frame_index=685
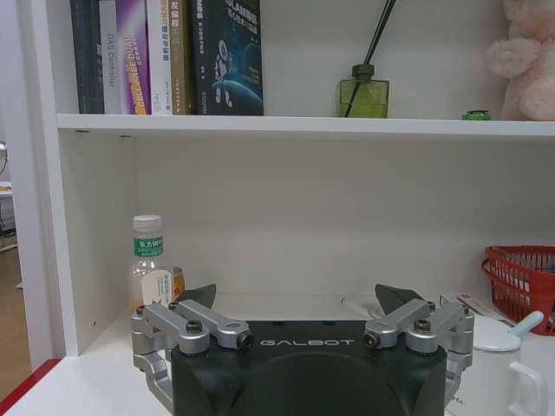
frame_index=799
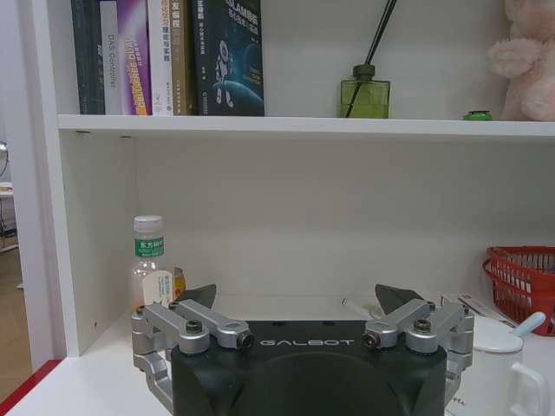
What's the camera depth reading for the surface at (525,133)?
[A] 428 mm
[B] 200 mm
[A]
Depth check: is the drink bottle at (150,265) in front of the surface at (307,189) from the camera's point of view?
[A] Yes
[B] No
[A]
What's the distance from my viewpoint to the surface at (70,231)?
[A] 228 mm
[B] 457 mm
[B]
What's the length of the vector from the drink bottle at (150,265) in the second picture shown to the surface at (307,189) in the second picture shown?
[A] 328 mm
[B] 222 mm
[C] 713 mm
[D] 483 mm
[A]
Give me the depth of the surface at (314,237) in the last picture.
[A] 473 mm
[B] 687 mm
[B]
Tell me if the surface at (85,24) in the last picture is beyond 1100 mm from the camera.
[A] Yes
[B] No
[B]
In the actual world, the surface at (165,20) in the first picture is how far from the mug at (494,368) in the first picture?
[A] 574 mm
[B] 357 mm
[A]
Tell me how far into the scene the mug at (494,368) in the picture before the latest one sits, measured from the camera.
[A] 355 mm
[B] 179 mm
[A]
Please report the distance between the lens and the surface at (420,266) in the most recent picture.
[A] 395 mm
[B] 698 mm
[B]
